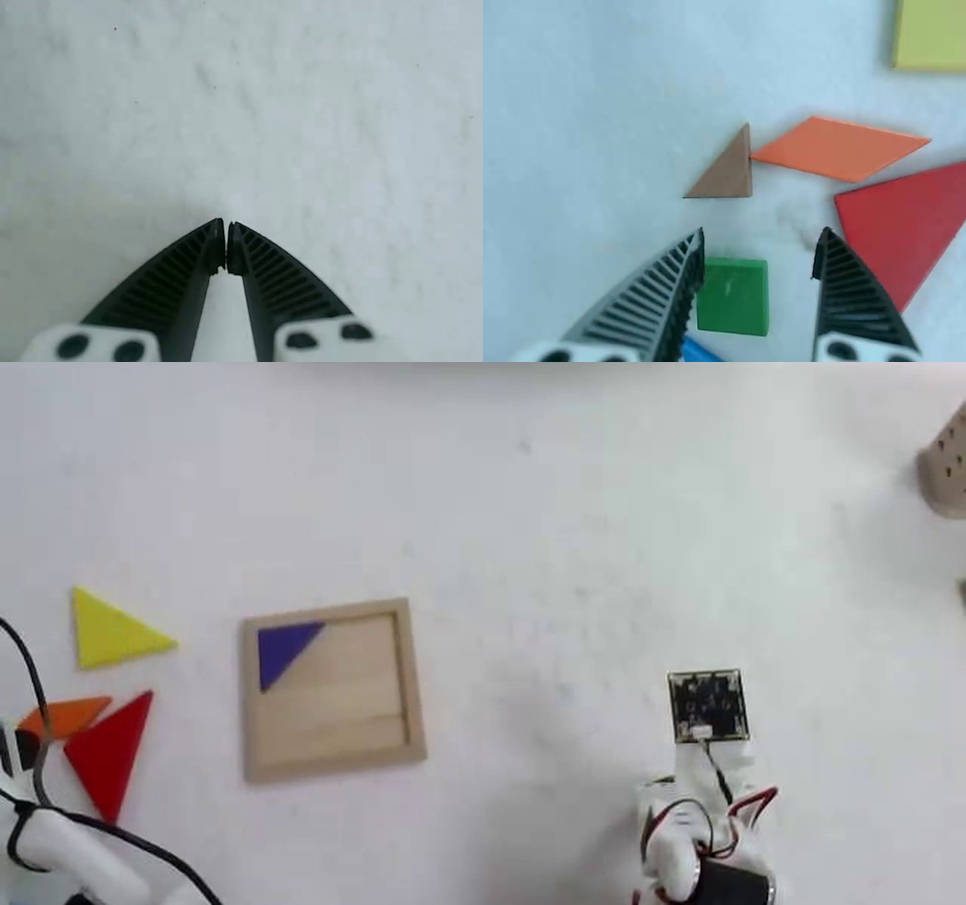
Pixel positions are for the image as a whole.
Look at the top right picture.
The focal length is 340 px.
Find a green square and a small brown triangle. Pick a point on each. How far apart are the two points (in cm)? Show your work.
Green square: pixel (733, 295), depth ≈ 16.6 cm
Small brown triangle: pixel (729, 169), depth ≈ 16.6 cm
Difference across the image ≈ 6.2 cm
Depth difference = 16.6 - 16.6 = 0.0 cm
Total distance = √(difference across the image² + depth difference²) = √(6.2² + 0.0²) = 6.2 cm
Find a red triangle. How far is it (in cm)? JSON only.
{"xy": [902, 222], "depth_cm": 14.4}
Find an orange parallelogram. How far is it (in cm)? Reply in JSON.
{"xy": [838, 147], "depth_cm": 14.9}
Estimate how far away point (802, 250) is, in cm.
16.5
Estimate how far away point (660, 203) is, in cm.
18.1
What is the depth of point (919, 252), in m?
0.143
